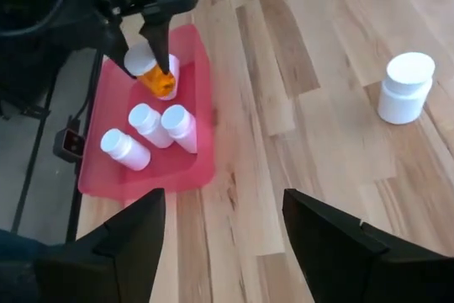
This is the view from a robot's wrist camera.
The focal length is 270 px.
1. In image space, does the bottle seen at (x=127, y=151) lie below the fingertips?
Nope.
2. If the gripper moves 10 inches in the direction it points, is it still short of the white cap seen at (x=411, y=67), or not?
nope
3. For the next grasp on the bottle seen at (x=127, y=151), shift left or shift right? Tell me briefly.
Left, that's it.
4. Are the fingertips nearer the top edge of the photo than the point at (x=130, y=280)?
Yep.
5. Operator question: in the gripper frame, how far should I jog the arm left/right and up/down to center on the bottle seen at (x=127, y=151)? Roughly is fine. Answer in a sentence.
Move the gripper 5 inches to the left and 3 inches down.
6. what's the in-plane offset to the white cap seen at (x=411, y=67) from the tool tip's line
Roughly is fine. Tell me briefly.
7 inches to the right and 2 inches up.
